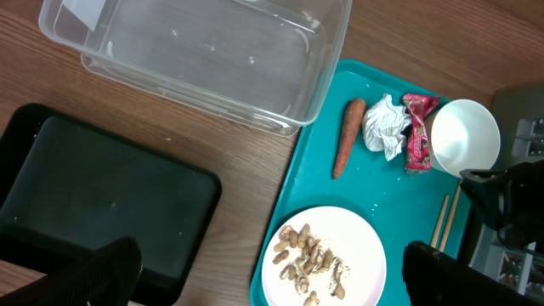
Viewed in portrait after an anticlockwise quarter-turn, does the orange carrot lie toward the top or bottom?
top
Which side border of the image, right or left, has more space between it and the orange carrot?
left
